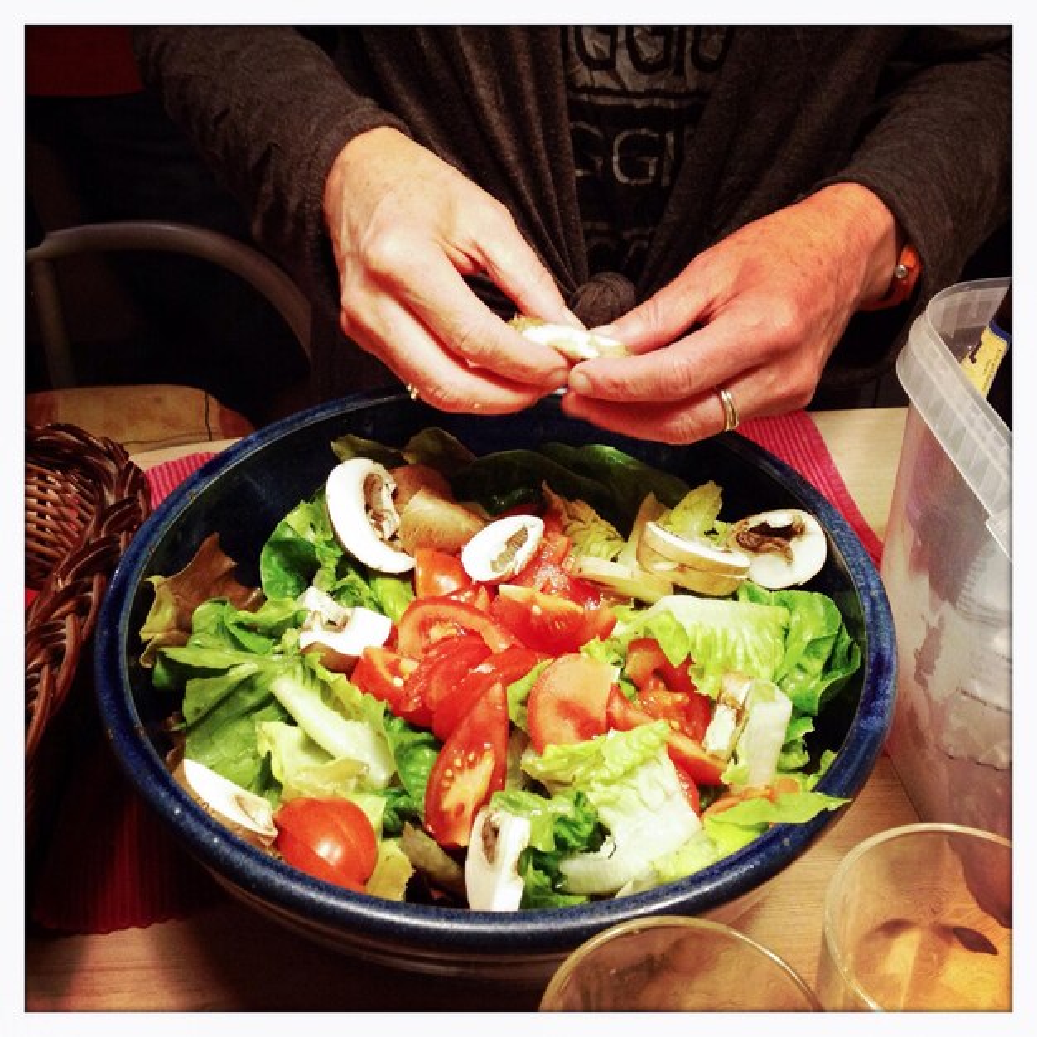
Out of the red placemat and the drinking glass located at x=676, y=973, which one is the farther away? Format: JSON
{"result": "red placemat"}
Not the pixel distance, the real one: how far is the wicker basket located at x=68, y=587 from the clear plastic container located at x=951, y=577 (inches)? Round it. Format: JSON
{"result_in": 13}
